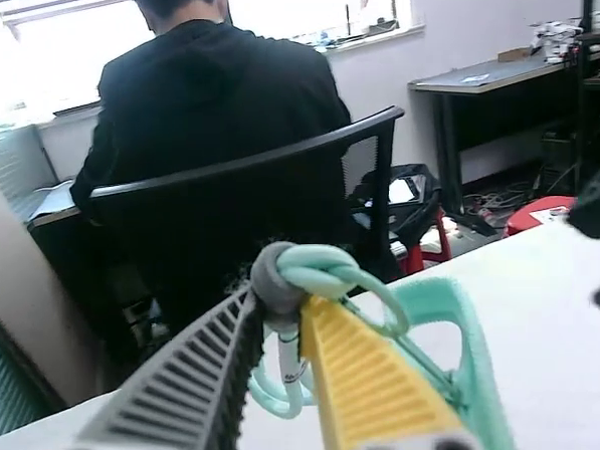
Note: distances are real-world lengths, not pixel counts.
Q: how far is it point (372, 217) to point (480, 266)
A: 23.2 centimetres
Q: From the camera, how far is point (414, 58)?
A: 229.3 centimetres
Q: Identify the one closer to the camera: point (469, 135) or point (295, 177).
A: Point (295, 177)
